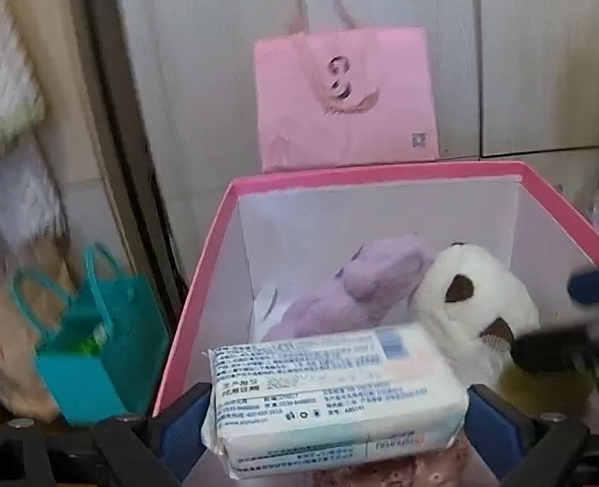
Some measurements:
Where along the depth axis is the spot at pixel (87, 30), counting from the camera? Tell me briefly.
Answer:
Depth: 0.983 m.
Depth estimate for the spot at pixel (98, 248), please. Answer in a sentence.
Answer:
I'd estimate 0.929 m.
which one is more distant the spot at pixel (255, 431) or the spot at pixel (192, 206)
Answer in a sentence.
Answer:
The spot at pixel (192, 206) is further away.
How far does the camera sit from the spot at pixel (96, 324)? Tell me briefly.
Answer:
Close to 0.984 m.
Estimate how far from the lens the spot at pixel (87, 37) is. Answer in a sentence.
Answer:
The camera is 0.990 m from the spot at pixel (87, 37).
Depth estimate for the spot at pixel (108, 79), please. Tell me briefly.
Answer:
Estimated at 1.007 m.
